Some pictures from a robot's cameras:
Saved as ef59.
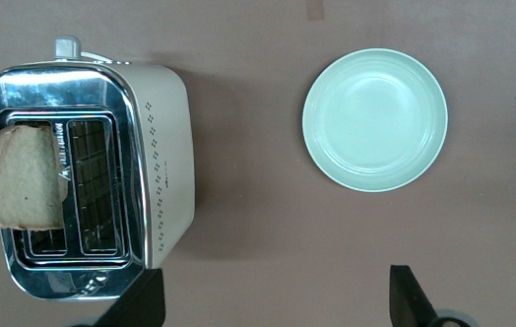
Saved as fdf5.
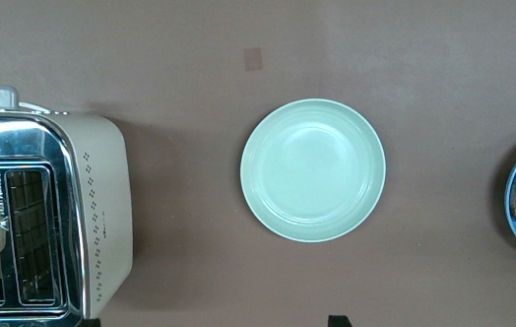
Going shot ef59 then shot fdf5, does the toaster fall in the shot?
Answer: yes
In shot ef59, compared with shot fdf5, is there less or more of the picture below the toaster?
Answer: more
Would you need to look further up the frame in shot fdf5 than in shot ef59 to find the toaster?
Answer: no
